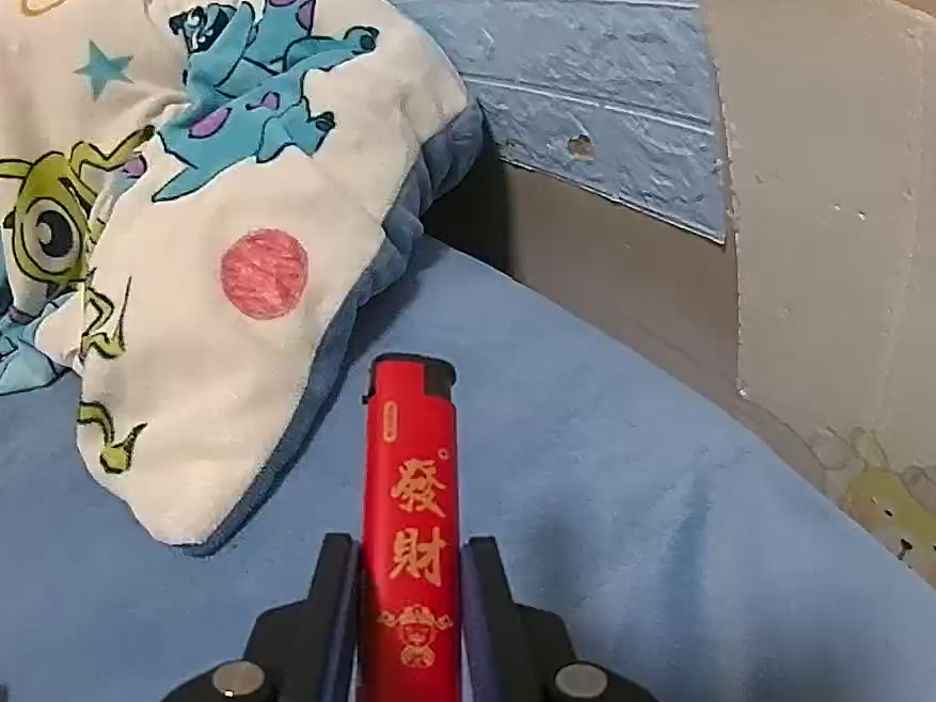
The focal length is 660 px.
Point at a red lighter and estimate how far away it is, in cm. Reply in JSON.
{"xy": [409, 627], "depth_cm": 10.9}
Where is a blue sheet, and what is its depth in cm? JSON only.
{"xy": [694, 569], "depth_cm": 21.7}
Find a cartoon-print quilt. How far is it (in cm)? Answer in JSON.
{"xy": [160, 184], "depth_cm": 42.9}
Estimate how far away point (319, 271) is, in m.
0.360
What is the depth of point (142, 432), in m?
0.337
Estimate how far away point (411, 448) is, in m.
0.133
